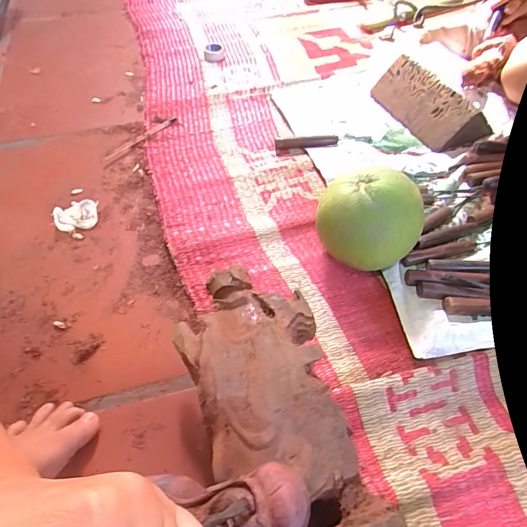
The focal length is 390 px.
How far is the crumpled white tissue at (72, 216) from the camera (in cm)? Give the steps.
Edges: (53, 221), (97, 212)
Actual span ≈ 7.0 cm
Apparent span = √((97 − 53)² + (221 − 212)²) = 45 px
Depth = focal length × actual span ÷ apparent span = 390 × 7.0 ÷ 45 = 60.7 cm
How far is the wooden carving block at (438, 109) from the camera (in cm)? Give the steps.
Edges: (399, 56), (491, 135)
Actual span ≈ 21.9 cm
Apparent span = √((491 − 399)² + (135 − 56)²) = 121 px
Depth = focal length × actual span ÷ apparent span = 390 × 21.9 ÷ 121 = 70.6 cm
